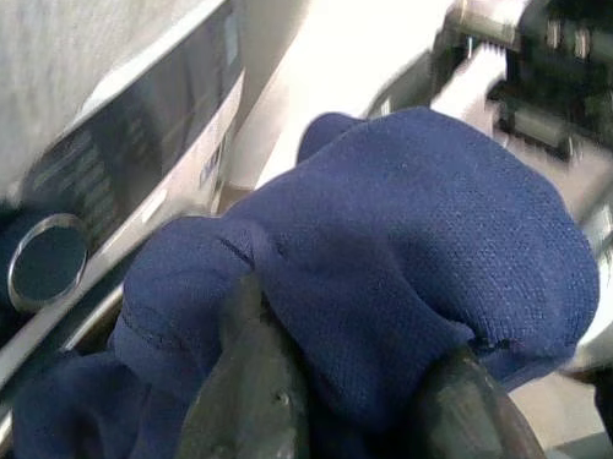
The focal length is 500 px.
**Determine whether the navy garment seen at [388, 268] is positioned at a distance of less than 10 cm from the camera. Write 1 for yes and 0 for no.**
1

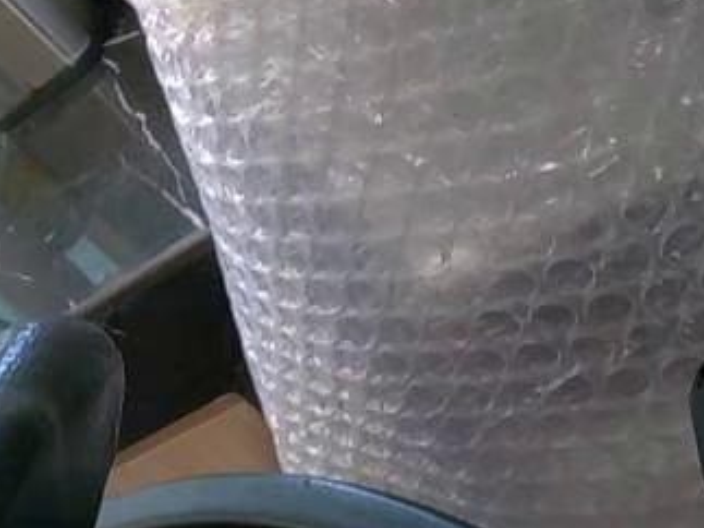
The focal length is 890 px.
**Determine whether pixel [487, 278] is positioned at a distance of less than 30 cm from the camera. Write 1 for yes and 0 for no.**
1

